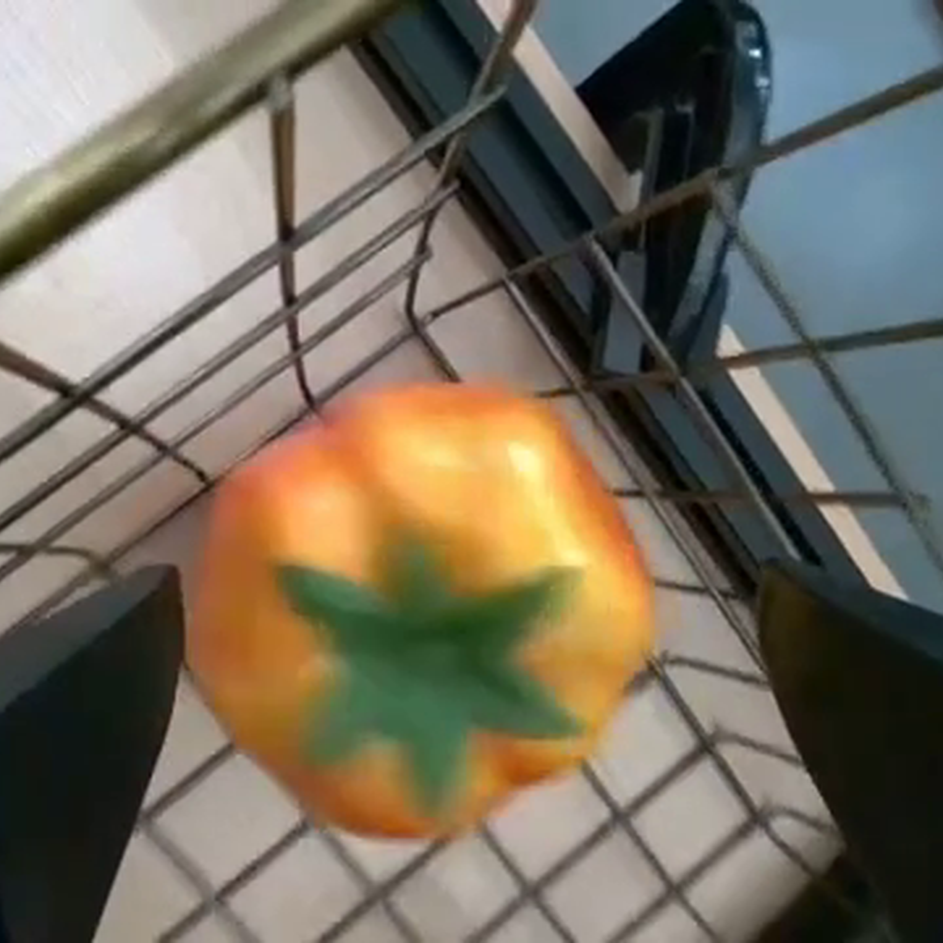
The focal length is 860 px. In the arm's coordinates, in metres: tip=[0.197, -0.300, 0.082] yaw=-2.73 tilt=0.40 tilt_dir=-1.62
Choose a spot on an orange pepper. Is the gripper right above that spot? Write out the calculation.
Orange pepper: pixel (423, 609)
Spot straight below the gripper: (456, 612)
Offset right in the picture ≈ -0.004 m
Offset up in the picture ≈ 0.000 m
Picture right, in the arm's axes = (cos(yaw), sin(yaw)) = (cos(-2.73), sin(-2.73)) = (-0.916, -0.400)
Picture up, in the arm's axes = (-sin(yaw), cos(yaw)) = (0.400, -0.916)
Move = offset right × picture right + offset up × picture up = -0.004 × (-0.916, -0.400) + 0.000 × (0.400, -0.916) = (0.004, 0.002) m
New position = tip + move = (0.197, -0.300) + (0.004, 0.002) = (0.201, -0.298) m
Distance to move = √(0.004² + 0.002²) = 0.004 m
Lined up (within 0.02 m)? 0.004 < 0.02, so yes
